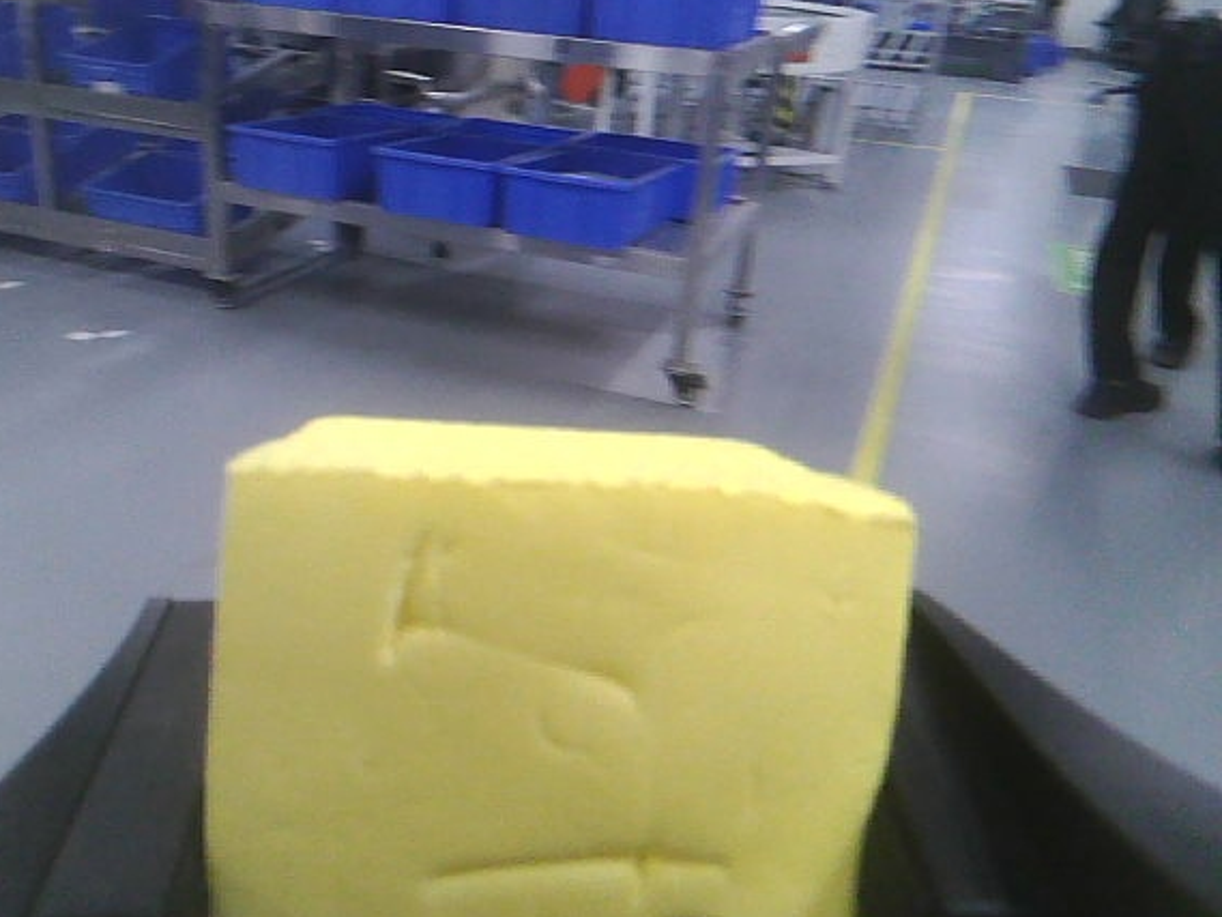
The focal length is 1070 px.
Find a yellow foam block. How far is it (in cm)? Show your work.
Position in the image: (550, 679)
Endpoints: (216, 669), (893, 706)
Size in the image = sqrt((893 - 216)^2 + (706 - 669)^2) = 678 px
Actual size ≈ 5.4 cm
Depth = focal length * actual size / size in the image = 1070 * 5.4 / 678 = 8.5 cm
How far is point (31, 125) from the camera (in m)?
3.182
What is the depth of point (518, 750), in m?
0.081
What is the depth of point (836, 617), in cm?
8.5
